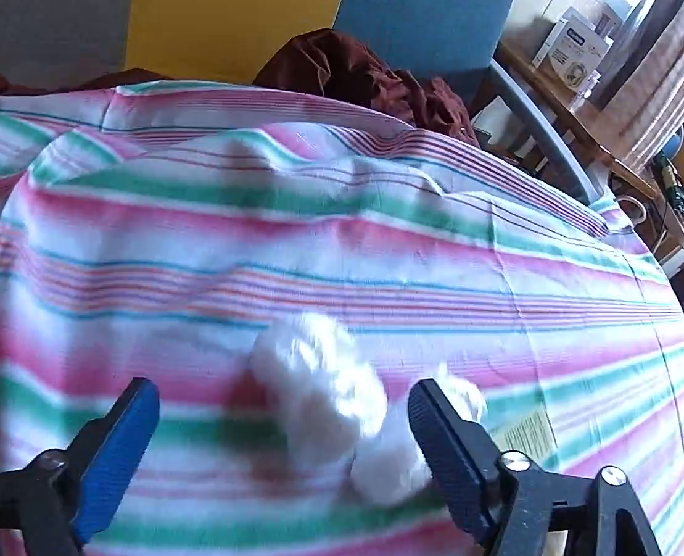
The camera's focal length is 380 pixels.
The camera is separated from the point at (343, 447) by 14cm.
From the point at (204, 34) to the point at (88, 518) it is 73cm.
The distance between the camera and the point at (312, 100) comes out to 30cm.
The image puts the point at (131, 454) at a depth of 8cm.
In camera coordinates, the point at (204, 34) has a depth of 55cm.
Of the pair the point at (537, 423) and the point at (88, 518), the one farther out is the point at (537, 423).
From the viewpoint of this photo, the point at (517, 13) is 87cm away.
